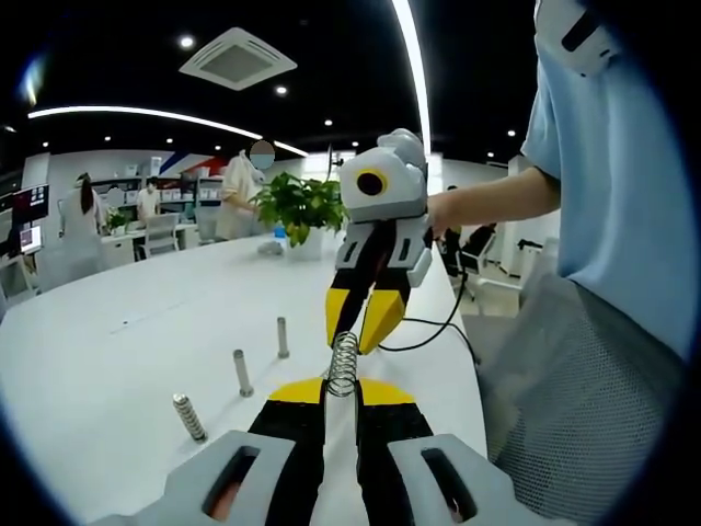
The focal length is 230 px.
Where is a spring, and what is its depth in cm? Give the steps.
Position in the image: (345, 364)
Endpoints: (330, 360), (356, 367)
Span in the image = √((356 − 330)² + (367 − 360)²) = 27 px
Physical span ≈ 1.6 cm
Distance from the camera = focal length × physical span ÷ span in the image = 230 × 1.6 ÷ 27 = 13.6 cm
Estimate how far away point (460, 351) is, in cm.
32.0
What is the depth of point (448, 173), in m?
4.741
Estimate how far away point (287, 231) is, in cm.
76.6
